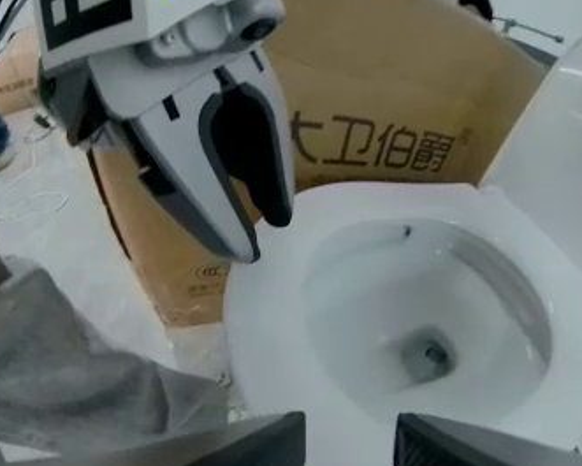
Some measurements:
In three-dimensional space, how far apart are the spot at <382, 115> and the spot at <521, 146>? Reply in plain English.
I get 243 mm.

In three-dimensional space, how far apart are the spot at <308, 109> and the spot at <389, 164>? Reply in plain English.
I get 171 mm.

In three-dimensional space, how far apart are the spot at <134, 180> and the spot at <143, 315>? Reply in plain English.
I get 467 mm.

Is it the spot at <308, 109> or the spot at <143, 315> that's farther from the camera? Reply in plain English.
That's the spot at <143, 315>.

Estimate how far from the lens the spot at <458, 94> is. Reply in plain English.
I'd say 371 mm.

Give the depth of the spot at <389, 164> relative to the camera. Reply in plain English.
I'd say 442 mm.

